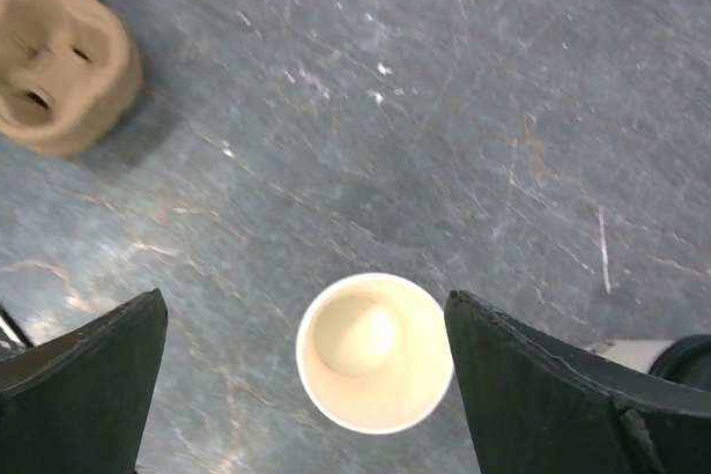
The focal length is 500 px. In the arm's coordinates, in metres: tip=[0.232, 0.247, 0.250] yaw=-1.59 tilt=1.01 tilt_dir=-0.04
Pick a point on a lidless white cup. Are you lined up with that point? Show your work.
Lidless white cup: at (371, 345)
Spot straight below the gripper: (298, 306)
Gap right in the picture ≈ 0.056 m
Gap up in the picture ≈ -0.029 m
Picture right, in the arm's axes = (cos(yaw), sin(yaw)) = (cos(-1.59), sin(-1.59)) = (-0.019, -1.000)
Picture up, in the arm's axes = (-sin(yaw), cos(yaw)) = (1.000, -0.019)
Move = gap right × picture right + gap up × picture up = 0.056 × (-0.019, -1.000) + (-0.029) × (1.000, -0.019) = (-0.030, -0.055) m
Target = tip + move = (0.232, 0.247) + (-0.030, -0.055) = (0.202, 0.192) m
Length of the move = √((-0.030)² + (-0.055)²) = 0.063 m
Lined up (within 0.02 m)? 0.063 ≥ 0.02, so no
